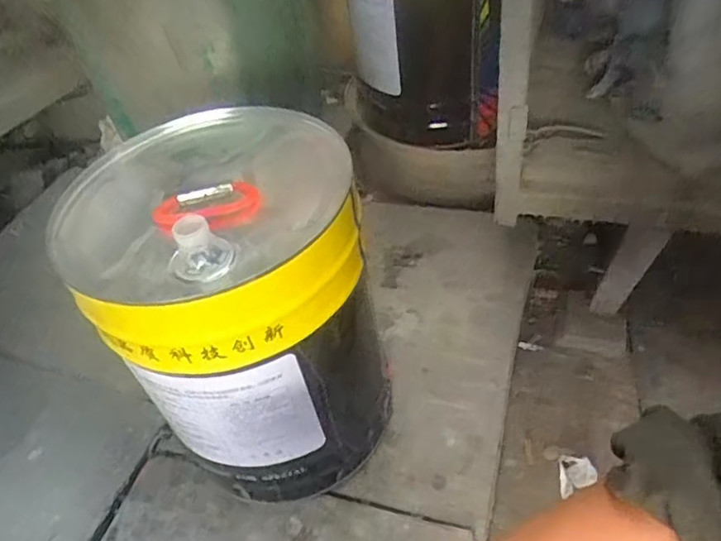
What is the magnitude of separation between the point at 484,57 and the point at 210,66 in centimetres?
39.0

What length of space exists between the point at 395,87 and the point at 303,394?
0.516m

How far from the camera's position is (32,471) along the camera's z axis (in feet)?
2.351

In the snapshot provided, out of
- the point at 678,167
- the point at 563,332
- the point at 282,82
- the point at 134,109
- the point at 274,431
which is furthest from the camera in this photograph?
the point at 282,82

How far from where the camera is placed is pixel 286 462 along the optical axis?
581 mm

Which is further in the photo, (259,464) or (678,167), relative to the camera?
(678,167)

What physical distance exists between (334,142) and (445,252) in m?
0.371

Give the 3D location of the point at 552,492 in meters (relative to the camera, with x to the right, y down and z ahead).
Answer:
(0.220, 0.254, 0.670)

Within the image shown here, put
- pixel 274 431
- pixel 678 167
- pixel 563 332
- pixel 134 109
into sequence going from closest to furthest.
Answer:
pixel 274 431, pixel 678 167, pixel 563 332, pixel 134 109

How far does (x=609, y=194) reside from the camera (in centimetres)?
66.5

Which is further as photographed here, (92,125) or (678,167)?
(92,125)

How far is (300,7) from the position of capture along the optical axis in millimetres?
911

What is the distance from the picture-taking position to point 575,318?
0.823 meters

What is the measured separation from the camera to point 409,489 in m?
0.641

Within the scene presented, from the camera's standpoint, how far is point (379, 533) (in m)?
0.606

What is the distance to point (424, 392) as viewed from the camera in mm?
716

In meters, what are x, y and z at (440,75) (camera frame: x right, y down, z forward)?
(0.127, -0.310, 0.930)

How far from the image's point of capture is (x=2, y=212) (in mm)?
1160

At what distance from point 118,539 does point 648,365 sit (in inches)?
26.63

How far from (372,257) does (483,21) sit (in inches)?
13.97

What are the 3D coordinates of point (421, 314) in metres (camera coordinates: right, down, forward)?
(0.084, 0.061, 0.804)

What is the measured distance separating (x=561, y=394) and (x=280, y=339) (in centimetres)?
44.6

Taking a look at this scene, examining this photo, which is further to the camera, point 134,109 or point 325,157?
point 134,109
